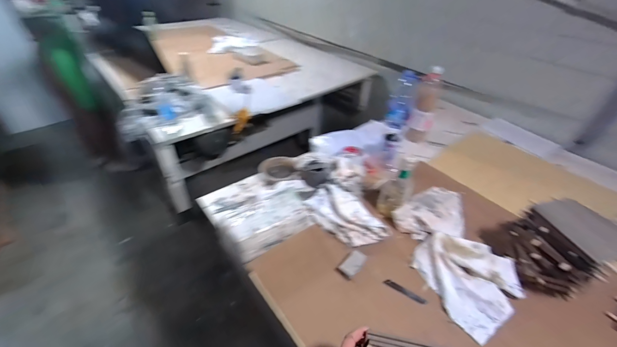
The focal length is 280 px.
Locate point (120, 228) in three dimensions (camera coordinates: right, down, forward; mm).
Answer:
(-1383, 402, 2029)

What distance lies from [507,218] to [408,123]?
53.3 cm

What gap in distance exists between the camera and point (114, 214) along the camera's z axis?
2039 millimetres

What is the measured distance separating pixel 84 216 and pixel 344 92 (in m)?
2.14

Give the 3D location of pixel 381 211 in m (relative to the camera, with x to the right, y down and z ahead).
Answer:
(0.229, 0.118, 0.864)

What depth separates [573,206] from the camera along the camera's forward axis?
1.963ft

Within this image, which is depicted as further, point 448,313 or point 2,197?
point 2,197

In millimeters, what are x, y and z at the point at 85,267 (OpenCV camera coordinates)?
(-1494, 629, 1848)

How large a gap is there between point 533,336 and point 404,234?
33.2cm

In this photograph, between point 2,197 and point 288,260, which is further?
point 2,197

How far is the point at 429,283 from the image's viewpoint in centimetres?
66.0

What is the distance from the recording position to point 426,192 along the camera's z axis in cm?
85.8

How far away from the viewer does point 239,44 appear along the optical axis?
212.5cm

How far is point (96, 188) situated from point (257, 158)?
3.896ft

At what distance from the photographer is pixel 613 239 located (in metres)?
0.57

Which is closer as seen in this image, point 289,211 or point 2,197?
point 289,211

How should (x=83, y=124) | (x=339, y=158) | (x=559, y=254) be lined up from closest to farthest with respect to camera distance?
(x=559, y=254)
(x=339, y=158)
(x=83, y=124)

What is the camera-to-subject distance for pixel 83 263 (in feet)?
6.09

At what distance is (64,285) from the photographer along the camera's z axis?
5.676 ft

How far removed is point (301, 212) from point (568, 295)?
0.66 m

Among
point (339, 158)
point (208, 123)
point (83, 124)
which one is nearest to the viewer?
point (339, 158)

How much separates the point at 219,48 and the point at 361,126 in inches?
59.49

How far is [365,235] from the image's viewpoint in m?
0.75
